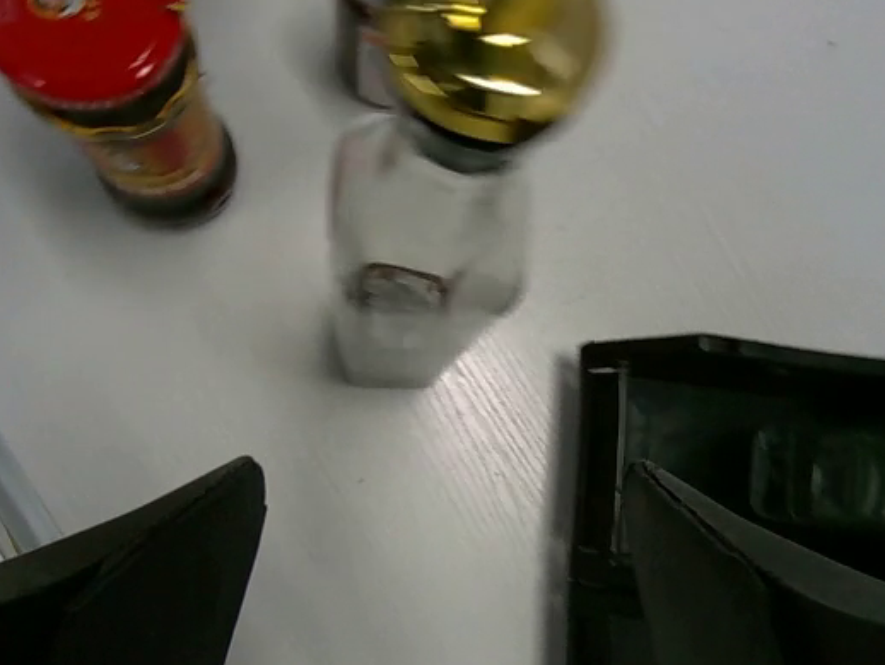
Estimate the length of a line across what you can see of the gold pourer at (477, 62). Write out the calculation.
True size ≈ 3.1 cm
Endpoints: (390, 62), (595, 62)
Size in the image = 595 − 390 = 205 px
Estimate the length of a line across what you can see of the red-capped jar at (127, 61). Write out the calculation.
True size ≈ 6.1 cm
Endpoints: (57, 126), (184, 9)
Size in the image = √((184 − 57)² + (126 − 9)²) = 173 px
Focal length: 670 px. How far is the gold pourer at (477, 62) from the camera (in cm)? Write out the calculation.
Distance = focal length × true size / size in the image = 670 × 3.1 / 205 = 10.1 cm
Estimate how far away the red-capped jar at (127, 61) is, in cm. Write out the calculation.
Distance = focal length × true size / size in the image = 670 × 6.1 / 173 = 23.6 cm
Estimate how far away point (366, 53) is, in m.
0.32
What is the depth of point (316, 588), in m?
0.34
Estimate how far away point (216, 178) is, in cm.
32.0
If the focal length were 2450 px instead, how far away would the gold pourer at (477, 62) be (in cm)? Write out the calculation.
Distance = focal length × true size / size in the image = 2450 × 3.1 / 205 = 37.0 cm
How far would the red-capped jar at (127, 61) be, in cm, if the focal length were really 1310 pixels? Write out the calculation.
Distance = focal length × true size / size in the image = 1310 × 6.1 / 173 = 46.2 cm
